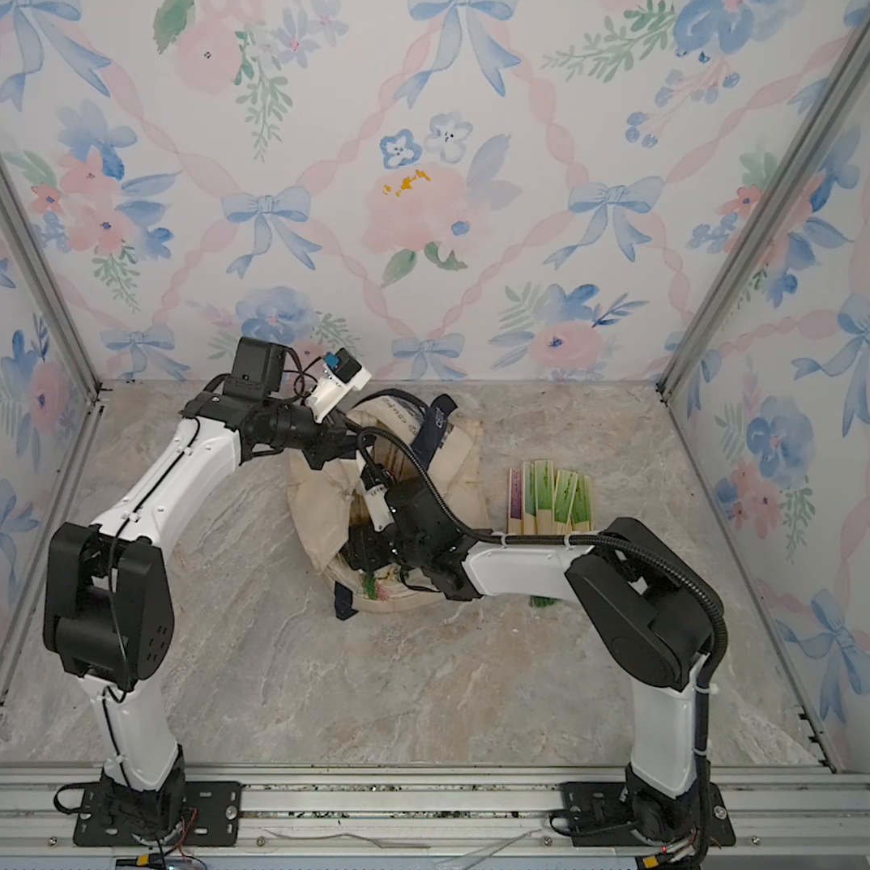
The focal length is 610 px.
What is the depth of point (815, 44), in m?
0.80
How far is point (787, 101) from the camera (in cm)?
85.4
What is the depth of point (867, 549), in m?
0.81
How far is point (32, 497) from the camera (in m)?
1.07
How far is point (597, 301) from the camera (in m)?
1.13
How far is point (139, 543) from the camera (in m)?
0.50
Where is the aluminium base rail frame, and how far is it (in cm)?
(308, 836), 74.7 cm
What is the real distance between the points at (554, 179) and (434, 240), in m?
0.21
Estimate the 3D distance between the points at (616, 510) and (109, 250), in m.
0.98
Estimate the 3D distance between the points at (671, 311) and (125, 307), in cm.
102.2
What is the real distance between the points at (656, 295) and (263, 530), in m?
0.83
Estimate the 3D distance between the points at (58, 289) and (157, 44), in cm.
46.6
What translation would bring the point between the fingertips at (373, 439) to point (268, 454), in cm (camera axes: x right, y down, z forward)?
-14.0, 2.0, -4.9
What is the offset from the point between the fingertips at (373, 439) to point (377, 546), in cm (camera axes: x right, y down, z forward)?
0.7, 15.3, 2.7
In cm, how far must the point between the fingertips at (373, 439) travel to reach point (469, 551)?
20.9
